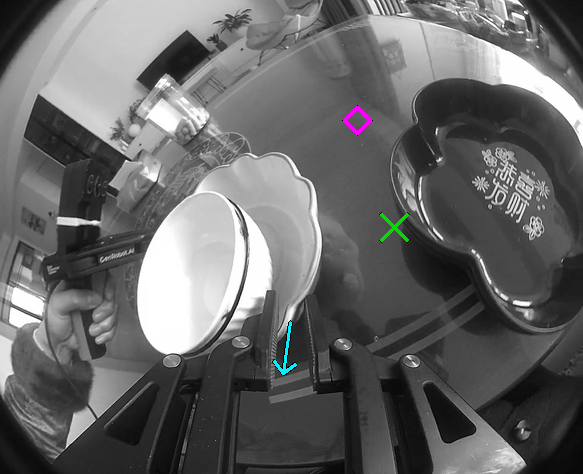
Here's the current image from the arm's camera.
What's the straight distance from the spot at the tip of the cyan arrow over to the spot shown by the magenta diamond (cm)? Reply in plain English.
Roughly 25.0 centimeters in a straight line.
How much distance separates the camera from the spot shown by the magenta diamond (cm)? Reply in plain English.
Roughly 20.9 centimeters from the viewpoint.
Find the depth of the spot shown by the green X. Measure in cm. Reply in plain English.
About 15.0 centimeters.
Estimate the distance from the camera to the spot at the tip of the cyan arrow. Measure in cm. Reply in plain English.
Estimated at 15.0 centimeters.
